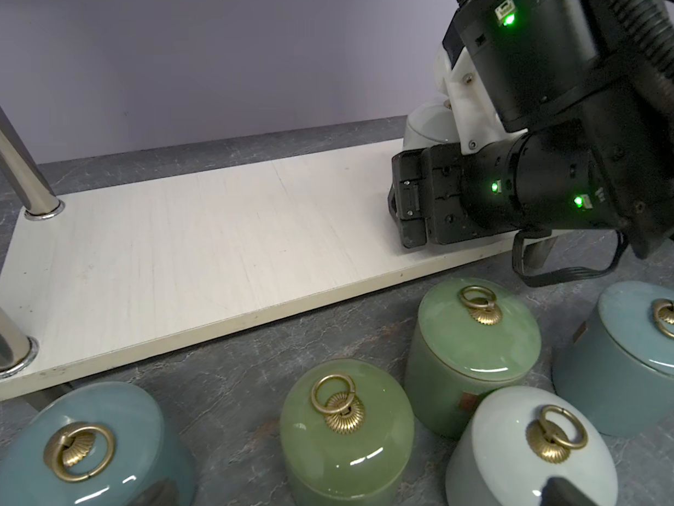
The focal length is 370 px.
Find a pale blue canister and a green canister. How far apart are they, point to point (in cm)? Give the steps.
Pale blue canister: pixel (650, 351), depth ≈ 23.3 cm
Green canister: pixel (348, 426), depth ≈ 19.0 cm
Offset in the image plane ≈ 19.3 cm
Depth offset = 23.3 − 19.0 = 4.3 cm
Total distance = √(offset in the image plane² + depth offset²) = √(19.3² + 4.3²) = 19.8 cm
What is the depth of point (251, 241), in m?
0.32
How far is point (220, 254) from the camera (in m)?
0.31
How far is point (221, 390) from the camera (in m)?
0.30
